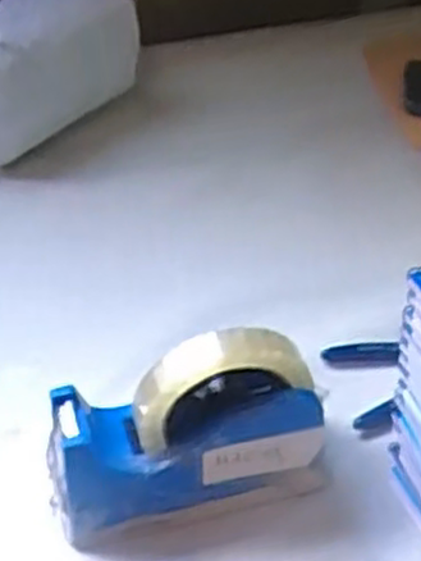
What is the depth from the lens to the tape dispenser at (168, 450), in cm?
50.9
